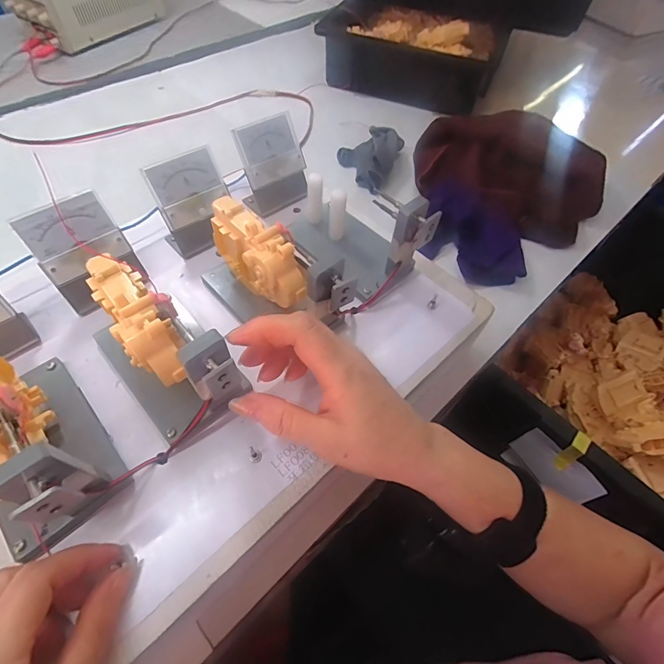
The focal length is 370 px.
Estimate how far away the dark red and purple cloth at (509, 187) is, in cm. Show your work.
Endpoints: (415, 182), (605, 182)
Actual span ≈ 26.5 cm
Span in pixels = 605 − 415 = 190 px
Distance from the camera = focal length × actual span ÷ span in pixels = 370 × 26.5 ÷ 190 = 51.6 cm
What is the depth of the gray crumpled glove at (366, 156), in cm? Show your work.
Endpoints: (355, 181), (403, 139)
Actual span ≈ 9.5 cm
Span in pixels = √((403 − 355)² + (181 − 139)²) = 64 px
Distance from the camera = focal length × actual span ÷ span in pixels = 370 × 9.5 ÷ 64 = 54.9 cm
